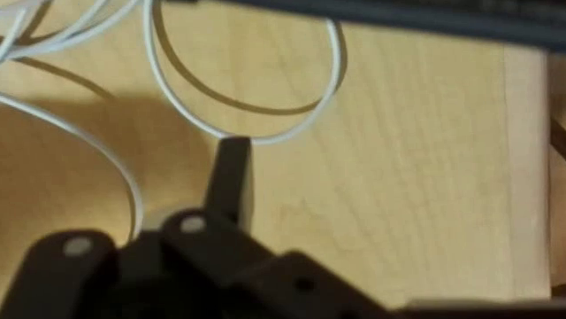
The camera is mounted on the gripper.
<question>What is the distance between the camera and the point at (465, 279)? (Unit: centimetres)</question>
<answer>34</answer>
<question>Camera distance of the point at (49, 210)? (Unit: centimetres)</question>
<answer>29</answer>
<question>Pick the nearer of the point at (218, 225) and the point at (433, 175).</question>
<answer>point at (218, 225)</answer>
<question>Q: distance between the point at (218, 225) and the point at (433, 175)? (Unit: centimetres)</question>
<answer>20</answer>
